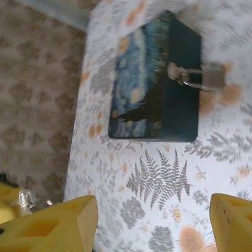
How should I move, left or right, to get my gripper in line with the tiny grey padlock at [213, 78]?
Right
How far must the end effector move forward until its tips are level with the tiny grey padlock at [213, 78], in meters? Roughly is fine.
0.20 m
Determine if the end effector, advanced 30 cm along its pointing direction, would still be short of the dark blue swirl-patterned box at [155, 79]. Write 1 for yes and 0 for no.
0
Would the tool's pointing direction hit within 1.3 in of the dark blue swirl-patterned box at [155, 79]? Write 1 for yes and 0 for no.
1
